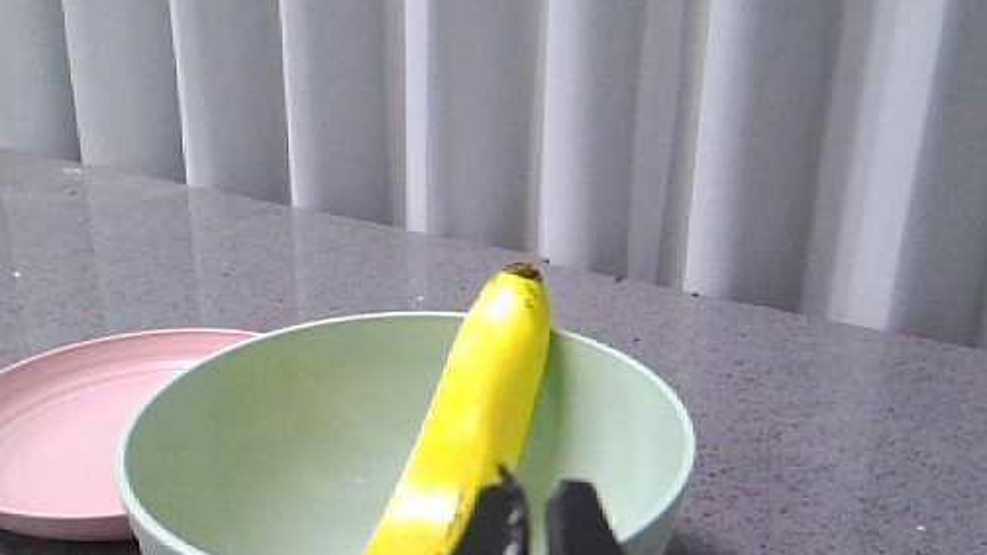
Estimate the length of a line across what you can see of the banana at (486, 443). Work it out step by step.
Physical size ≈ 4.0 cm
Edges: (426, 417), (521, 459)
Size in the image = √((521 − 426)² + (459 − 417)²) = 104 px
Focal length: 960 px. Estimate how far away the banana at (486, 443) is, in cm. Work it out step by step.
Distance from the camera = focal length × physical size / size in the image = 960 × 4.0 / 104 = 36.9 cm
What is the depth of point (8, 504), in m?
0.436
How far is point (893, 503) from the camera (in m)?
0.467
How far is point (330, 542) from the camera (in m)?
0.398
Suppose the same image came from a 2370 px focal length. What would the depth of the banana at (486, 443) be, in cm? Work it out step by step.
Distance from the camera = focal length × physical size / size in the image = 2370 × 4.0 / 104 = 91.2 cm
